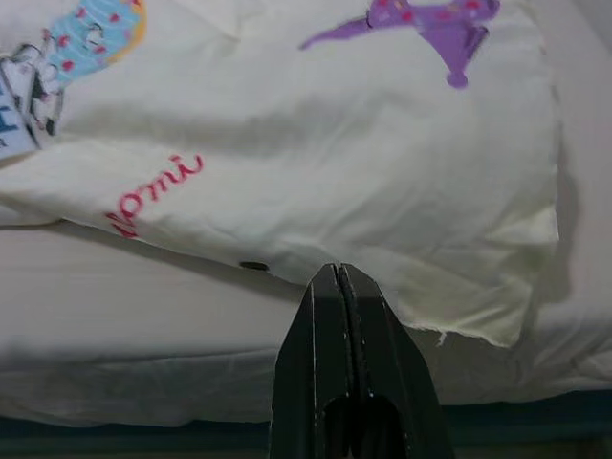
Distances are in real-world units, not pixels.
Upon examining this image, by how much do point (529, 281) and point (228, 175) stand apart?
0.648 ft

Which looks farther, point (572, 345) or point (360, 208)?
point (572, 345)

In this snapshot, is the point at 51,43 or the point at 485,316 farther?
the point at 51,43

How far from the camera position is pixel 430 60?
22.4 cm

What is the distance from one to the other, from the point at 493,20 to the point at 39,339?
0.380 m

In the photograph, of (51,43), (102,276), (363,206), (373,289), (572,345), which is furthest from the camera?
(51,43)

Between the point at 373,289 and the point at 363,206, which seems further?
the point at 363,206

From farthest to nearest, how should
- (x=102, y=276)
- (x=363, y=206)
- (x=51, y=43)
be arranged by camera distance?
(x=51, y=43), (x=102, y=276), (x=363, y=206)

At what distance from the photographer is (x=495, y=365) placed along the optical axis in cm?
27.7

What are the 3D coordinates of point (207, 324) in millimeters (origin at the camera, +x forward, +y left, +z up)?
(273, 68, -67)

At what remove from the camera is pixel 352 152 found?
22.6 cm

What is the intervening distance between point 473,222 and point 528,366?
0.450 ft

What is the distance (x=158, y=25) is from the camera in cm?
36.5

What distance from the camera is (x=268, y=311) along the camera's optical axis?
270 mm

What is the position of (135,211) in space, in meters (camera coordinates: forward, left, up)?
(0.261, 0.114, 0.012)

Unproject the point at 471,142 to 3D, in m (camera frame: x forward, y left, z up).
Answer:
(0.211, -0.091, 0.047)

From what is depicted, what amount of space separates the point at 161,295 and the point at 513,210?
0.240 meters

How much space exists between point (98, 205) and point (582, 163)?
35.9cm

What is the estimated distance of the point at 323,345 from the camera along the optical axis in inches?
2.93

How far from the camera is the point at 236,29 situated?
344 millimetres

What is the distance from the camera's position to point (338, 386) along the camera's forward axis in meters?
0.067

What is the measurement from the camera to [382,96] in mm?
225

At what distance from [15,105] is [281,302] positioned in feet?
1.109
